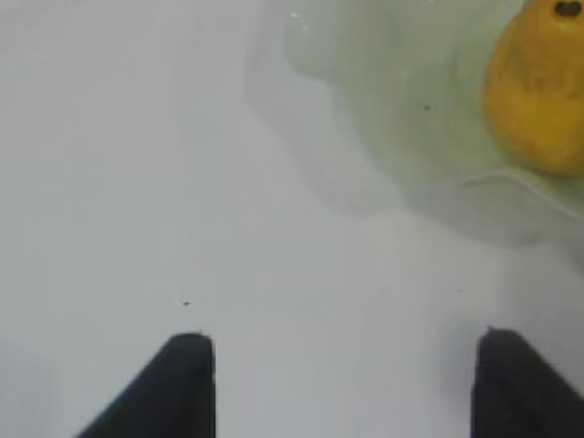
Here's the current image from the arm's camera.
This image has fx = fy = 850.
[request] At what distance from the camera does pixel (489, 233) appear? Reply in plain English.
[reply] Roughly 33.7 centimetres from the viewpoint.
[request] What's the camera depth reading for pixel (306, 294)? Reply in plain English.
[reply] Maybe 33.9 centimetres.
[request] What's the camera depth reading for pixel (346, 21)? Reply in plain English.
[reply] 35.9 centimetres from the camera.
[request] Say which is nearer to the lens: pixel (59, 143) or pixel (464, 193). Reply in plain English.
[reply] I'd say pixel (464, 193).
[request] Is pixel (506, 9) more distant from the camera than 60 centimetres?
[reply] nope
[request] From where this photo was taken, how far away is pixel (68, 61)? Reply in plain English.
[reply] 43.3 centimetres, roughly.
